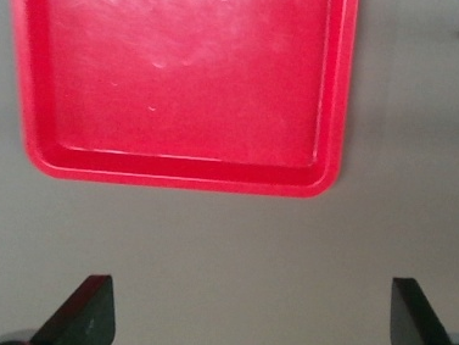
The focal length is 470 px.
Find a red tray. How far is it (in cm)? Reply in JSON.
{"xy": [185, 49], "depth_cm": 48.9}
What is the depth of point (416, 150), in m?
0.52
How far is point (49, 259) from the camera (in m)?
0.57
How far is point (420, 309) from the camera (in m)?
0.13
